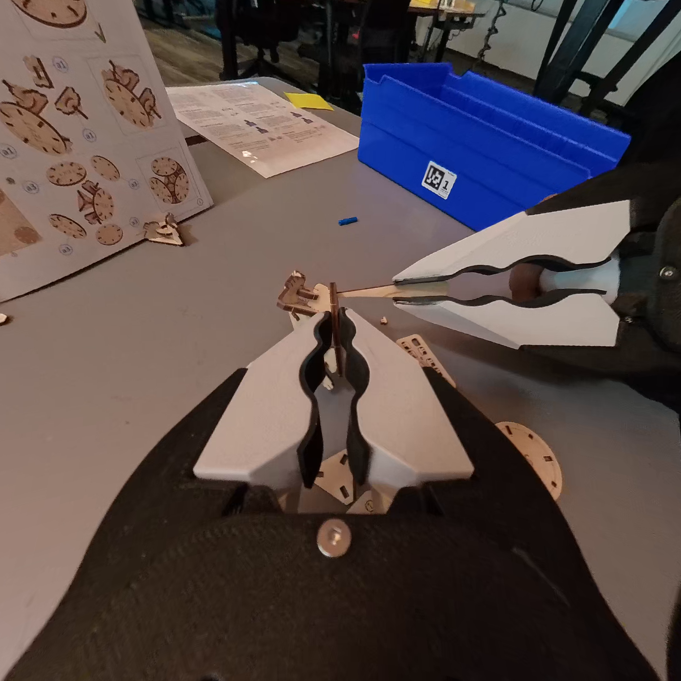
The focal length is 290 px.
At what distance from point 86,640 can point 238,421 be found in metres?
0.042

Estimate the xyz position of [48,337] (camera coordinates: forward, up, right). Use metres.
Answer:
(0.187, 0.002, -0.190)

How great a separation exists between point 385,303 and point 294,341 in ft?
0.553

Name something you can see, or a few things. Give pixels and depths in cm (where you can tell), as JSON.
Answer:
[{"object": "thin wooden disc", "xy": [335, 325]}, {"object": "propped instruction sheet", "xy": [87, 124], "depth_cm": 19.9}, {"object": "grey table", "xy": [105, 349], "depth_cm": 19.0}, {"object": "blue bin", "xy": [480, 143], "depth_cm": 30.8}]

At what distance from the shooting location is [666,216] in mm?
121

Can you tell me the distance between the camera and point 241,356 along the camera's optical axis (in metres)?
0.205

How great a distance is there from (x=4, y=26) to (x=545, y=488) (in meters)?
0.324

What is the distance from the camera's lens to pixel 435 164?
1.159ft

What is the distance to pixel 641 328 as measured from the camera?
13.3 centimetres

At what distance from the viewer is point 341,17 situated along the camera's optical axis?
1.956 meters

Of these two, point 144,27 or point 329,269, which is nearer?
point 329,269

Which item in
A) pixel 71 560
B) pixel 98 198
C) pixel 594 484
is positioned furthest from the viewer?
pixel 98 198

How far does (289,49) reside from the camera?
2.968 metres

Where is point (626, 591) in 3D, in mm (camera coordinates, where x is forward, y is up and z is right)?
(162, -138, 158)

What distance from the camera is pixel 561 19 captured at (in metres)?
0.977

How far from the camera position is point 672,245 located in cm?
12.2

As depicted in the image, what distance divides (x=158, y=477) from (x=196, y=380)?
137 millimetres

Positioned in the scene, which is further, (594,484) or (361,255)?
(361,255)
